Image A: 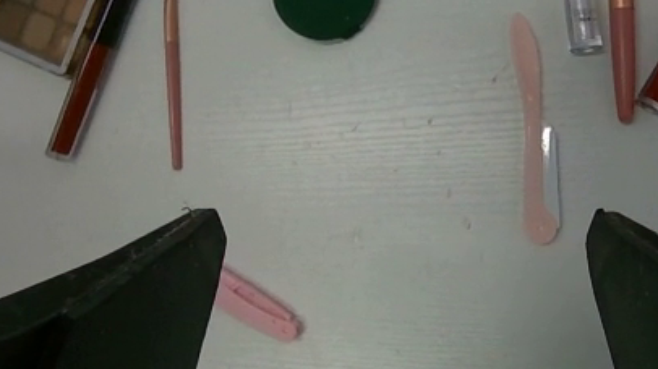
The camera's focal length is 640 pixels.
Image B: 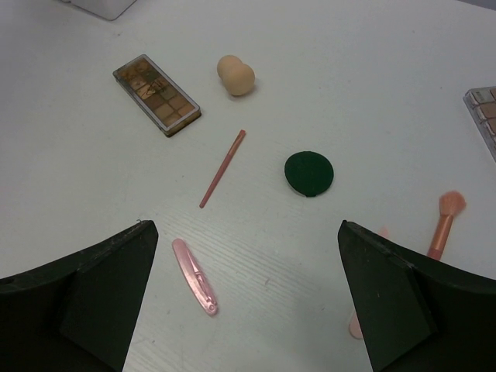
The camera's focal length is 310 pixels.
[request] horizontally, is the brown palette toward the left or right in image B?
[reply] Left
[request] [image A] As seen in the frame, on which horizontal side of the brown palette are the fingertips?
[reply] Right
